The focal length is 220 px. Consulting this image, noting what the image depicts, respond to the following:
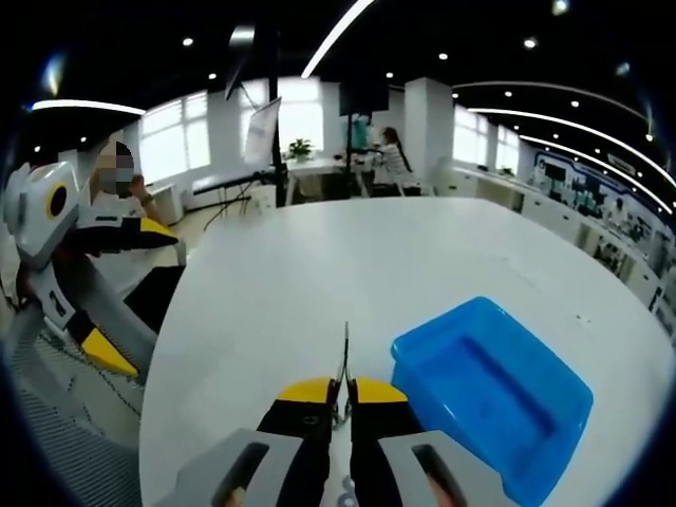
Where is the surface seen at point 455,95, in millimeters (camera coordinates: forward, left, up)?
(3153, -2440, 3705)

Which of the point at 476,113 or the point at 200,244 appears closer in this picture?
the point at 200,244

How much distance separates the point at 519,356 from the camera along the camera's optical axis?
0.147 m

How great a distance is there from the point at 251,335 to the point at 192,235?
3141 mm

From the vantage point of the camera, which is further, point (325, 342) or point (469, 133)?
point (469, 133)

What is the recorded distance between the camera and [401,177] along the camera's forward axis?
80.36 inches

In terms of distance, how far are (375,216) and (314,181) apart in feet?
7.776

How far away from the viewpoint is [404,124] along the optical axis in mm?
3837

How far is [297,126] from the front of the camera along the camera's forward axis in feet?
11.427

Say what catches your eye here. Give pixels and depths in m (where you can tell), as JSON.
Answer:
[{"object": "tweezers", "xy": [345, 354]}, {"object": "container", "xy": [492, 391], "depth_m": 0.146}]

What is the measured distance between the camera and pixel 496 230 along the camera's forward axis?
1.661 feet

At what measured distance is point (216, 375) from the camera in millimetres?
171

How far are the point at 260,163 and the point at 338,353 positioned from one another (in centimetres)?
65.9

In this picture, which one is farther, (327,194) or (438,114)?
(438,114)

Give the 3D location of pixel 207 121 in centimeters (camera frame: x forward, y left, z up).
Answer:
(288.7, 243.9, 273.4)

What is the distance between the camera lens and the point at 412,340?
159 mm

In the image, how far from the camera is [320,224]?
502 mm

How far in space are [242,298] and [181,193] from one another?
4.518 metres
